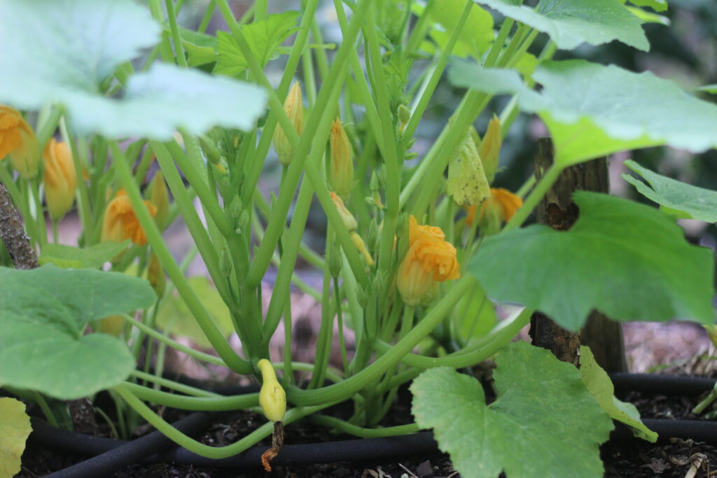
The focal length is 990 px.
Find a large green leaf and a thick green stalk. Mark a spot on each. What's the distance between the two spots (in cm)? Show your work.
Large green leaf: pixel (600, 266), depth ~ 76.9 cm
Thick green stalk: pixel (175, 271), depth ~ 84.4 cm
Difference in the image plane ~ 34.4 cm
Depth difference = 84.4 - 76.9 = 7.5 cm
Total distance = sqrt(difference in the image plane**2 + depth difference**2) = sqrt(34.4**2 + 7.5**2) = 35.2 cm
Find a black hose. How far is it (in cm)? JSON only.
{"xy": [314, 453], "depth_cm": 94.4}
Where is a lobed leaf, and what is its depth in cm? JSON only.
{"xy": [608, 397], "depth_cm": 94.8}
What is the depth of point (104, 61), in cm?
73.8
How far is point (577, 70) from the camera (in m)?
0.827
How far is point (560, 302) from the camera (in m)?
0.756
